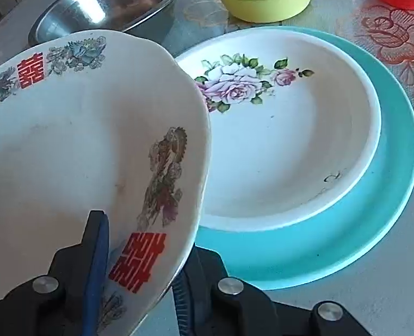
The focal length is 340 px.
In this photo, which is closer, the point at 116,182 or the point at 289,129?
the point at 116,182

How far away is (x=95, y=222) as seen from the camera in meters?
0.104

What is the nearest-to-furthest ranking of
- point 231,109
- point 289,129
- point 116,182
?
point 116,182 → point 289,129 → point 231,109

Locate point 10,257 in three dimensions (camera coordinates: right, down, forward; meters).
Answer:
(-0.093, 0.047, 0.139)

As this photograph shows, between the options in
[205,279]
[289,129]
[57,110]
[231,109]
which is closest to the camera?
[205,279]

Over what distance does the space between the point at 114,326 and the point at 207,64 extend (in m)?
0.197

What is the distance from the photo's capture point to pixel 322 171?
0.180 metres

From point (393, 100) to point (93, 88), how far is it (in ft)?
0.609

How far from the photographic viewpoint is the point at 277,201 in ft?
0.574

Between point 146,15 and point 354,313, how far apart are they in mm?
249

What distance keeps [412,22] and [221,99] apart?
0.198 meters

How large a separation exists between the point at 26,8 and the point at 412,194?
651 millimetres

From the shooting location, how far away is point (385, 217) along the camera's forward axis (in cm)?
15.5

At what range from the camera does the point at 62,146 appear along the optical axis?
0.532ft

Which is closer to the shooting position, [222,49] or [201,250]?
[201,250]

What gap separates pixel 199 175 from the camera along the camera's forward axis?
102 mm

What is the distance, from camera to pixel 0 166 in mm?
165

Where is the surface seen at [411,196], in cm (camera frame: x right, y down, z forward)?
(11.9, 1.9, 16.7)

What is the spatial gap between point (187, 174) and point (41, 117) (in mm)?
113

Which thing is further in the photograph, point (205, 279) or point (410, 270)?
point (410, 270)

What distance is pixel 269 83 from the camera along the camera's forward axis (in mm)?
228

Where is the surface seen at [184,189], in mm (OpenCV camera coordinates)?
(-7, 7, 104)

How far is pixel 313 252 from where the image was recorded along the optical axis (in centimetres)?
16.2
